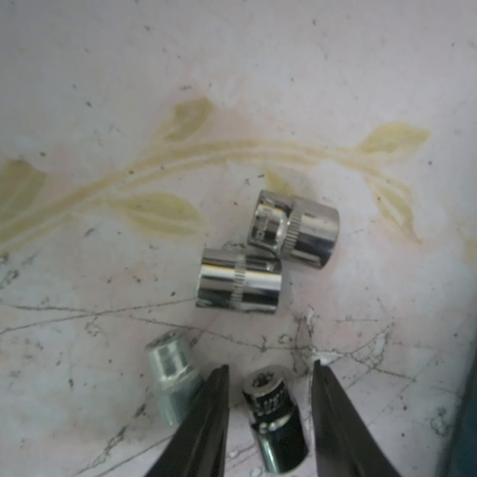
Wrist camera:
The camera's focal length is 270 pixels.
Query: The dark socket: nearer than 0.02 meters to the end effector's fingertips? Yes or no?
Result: yes
